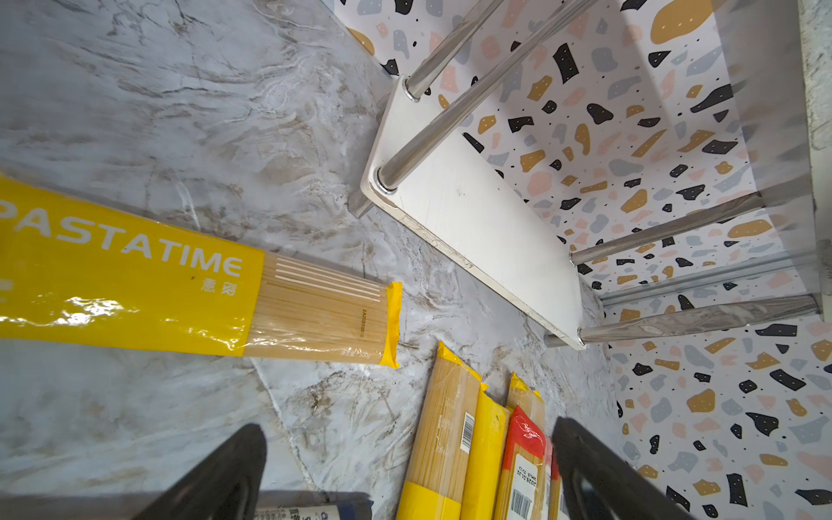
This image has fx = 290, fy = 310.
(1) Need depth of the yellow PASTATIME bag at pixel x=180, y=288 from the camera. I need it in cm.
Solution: 20.5 cm
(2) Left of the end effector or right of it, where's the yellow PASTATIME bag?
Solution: left
